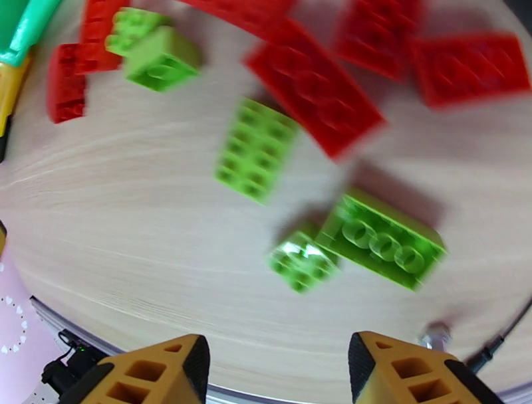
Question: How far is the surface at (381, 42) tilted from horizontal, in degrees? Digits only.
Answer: 5

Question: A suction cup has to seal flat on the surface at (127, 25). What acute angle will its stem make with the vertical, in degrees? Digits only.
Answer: 2

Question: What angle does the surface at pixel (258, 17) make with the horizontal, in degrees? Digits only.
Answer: 5

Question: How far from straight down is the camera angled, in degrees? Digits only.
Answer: 29

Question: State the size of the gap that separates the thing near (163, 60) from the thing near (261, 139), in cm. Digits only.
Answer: 3

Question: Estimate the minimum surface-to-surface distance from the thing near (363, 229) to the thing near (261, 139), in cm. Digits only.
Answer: 3

